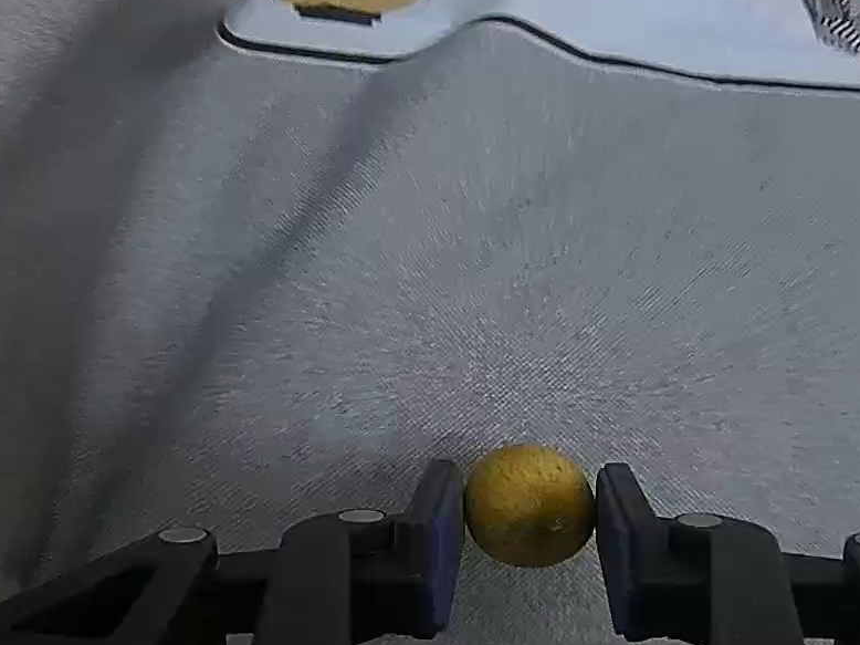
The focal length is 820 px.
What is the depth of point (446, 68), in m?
0.278
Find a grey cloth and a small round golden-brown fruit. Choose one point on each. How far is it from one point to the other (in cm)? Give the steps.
Grey cloth: at (37, 274), depth ≈ 17.0 cm
Small round golden-brown fruit: at (528, 499), depth ≈ 14.2 cm
Difference across the image ≈ 12.4 cm
Depth difference = 17.0 − 14.2 = 2.8 cm
Total distance = √(difference across the image² + depth difference²) = √(12.4² + 2.8²) = 12.7 cm
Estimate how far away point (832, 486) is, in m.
0.218
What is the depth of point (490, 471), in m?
0.146
